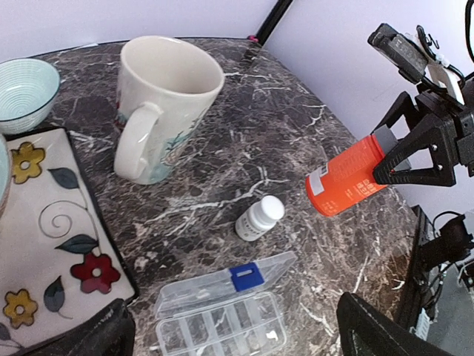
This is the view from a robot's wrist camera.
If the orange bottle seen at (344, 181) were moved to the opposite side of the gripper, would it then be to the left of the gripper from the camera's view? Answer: yes
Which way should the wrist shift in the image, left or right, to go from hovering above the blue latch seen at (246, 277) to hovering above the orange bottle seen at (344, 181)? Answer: right
